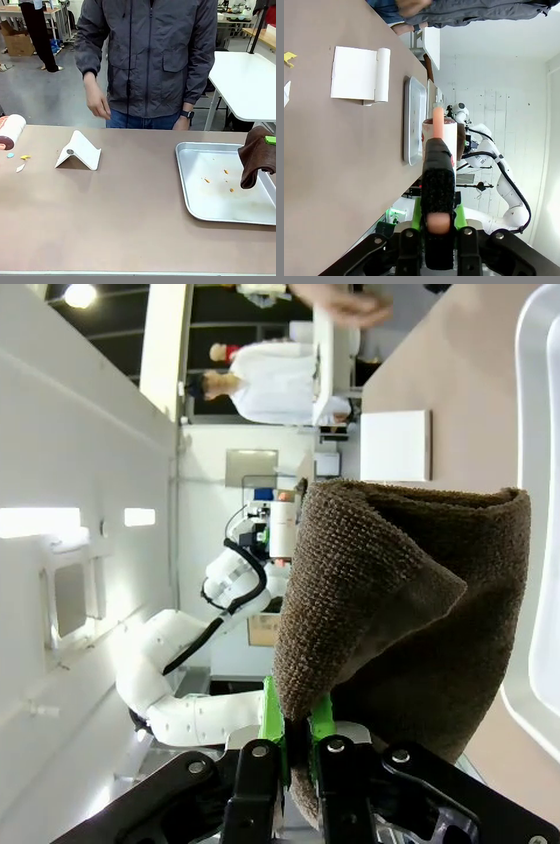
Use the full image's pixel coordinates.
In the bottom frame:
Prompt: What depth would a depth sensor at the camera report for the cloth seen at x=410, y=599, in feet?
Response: 0.4 ft

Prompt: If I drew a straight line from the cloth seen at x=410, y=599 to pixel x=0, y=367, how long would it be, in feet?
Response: 8.5 ft

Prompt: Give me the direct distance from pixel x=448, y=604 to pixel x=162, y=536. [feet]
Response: 17.7 ft

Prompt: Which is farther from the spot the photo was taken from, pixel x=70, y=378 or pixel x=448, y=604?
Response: pixel x=70, y=378

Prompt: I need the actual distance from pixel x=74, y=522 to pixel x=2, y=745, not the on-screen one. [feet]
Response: 5.6 ft

